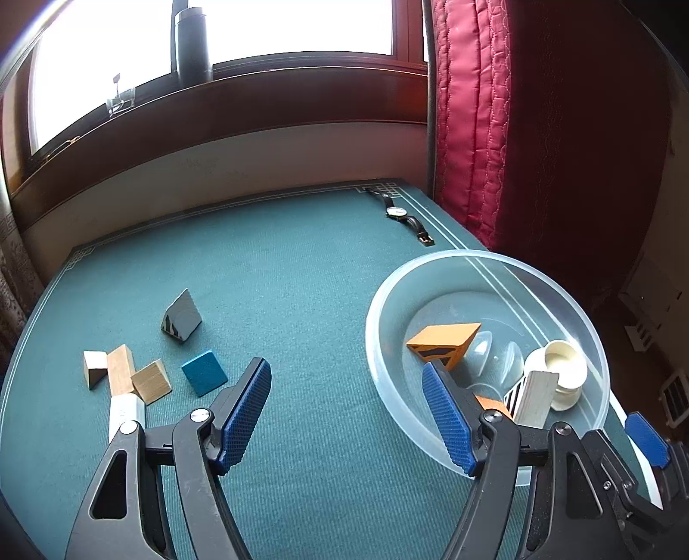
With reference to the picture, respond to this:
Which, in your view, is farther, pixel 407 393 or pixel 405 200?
pixel 405 200

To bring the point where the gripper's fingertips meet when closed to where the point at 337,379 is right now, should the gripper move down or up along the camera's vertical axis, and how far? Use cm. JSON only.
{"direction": "down", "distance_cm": 3.1}

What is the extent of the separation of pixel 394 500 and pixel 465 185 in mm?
409

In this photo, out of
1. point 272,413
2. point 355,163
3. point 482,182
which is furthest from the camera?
point 355,163

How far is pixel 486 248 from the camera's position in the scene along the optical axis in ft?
1.066

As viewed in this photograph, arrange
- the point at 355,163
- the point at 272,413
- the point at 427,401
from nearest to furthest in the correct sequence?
1. the point at 427,401
2. the point at 272,413
3. the point at 355,163

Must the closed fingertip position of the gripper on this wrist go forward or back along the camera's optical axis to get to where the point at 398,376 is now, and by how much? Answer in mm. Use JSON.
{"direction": "forward", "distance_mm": 57}

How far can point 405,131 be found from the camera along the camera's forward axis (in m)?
0.455

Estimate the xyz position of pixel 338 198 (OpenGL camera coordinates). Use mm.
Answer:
(-10, 156, -429)

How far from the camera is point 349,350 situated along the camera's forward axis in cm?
21.0

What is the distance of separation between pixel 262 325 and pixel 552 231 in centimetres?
45.1

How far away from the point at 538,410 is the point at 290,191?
481 mm

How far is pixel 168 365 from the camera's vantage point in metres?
0.192

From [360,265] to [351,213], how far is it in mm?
127

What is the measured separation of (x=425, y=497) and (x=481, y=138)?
0.402m

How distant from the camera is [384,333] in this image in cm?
19.6

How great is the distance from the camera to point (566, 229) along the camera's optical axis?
0.336 meters

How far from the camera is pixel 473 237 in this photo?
1.115 ft

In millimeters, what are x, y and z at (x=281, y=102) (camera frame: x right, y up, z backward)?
(-109, 327, -364)

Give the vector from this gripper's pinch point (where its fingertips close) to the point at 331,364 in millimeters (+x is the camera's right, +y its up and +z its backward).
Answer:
(-10, -22, -70)

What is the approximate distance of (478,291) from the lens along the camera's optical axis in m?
0.259

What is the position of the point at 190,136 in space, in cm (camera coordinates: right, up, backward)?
(-27.1, 27.3, -35.0)

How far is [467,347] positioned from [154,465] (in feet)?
0.648

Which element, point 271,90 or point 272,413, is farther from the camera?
point 271,90

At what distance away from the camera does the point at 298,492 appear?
0.128m

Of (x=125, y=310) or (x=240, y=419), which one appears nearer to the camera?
(x=240, y=419)

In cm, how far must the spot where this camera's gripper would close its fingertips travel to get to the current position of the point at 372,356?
4.4
